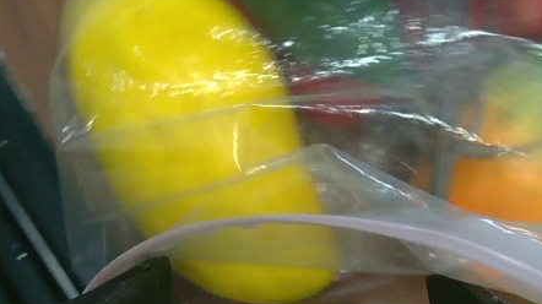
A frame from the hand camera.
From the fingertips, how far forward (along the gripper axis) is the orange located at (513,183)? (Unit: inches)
1.5
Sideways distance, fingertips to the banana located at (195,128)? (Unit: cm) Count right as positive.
-2.9
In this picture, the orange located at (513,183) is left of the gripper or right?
right
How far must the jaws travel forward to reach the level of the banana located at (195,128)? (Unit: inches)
1.0
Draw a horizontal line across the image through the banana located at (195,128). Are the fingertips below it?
yes
